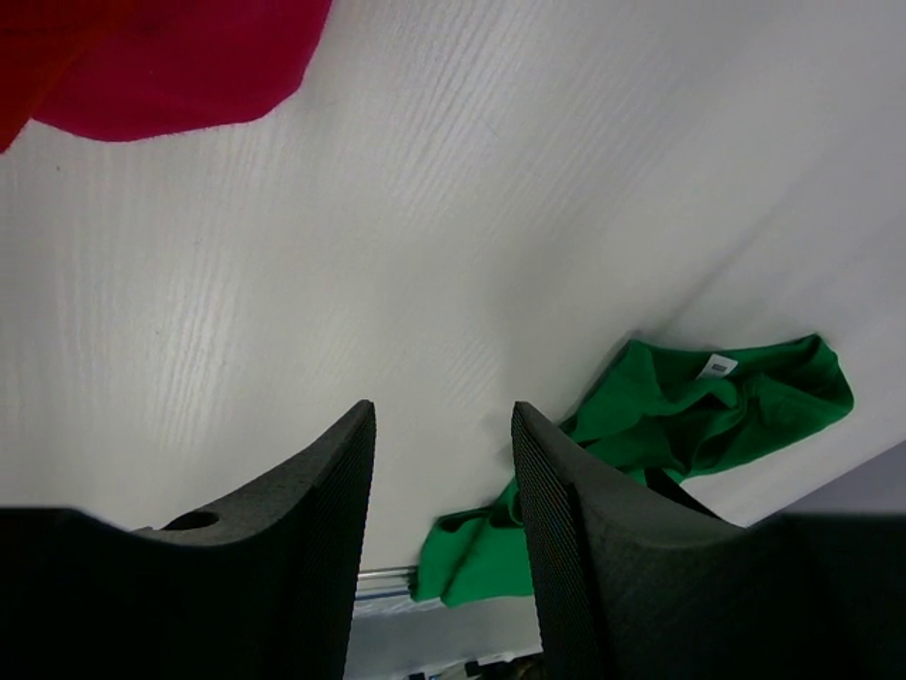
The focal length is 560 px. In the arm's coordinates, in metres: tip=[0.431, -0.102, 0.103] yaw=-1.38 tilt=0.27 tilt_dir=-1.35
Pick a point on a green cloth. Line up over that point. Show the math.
Green cloth: at (653, 414)
Going straight down, the gripper lands at: (377, 215)
Error right in the image ≈ 0.153 m
Error up in the image ≈ -0.165 m
Image right, in the arm's axes = (cos(yaw), sin(yaw)) = (cos(-1.38), sin(-1.38)) = (0.190, -0.982)
Image up, in the arm's axes = (-sin(yaw), cos(yaw)) = (0.982, 0.190)
Move = error right × image right + error up × image up = 0.153 × (0.190, -0.982) + (-0.165) × (0.982, 0.190) = (-0.133, -0.182) m
New position = tip + move = (0.431, -0.102) + (-0.133, -0.182) = (0.298, -0.284) m
Distance to move = √((-0.133)² + (-0.182)²) = 0.225 m
Lined up to begin with (within 0.02 m)? 0.225 ≥ 0.02, so no
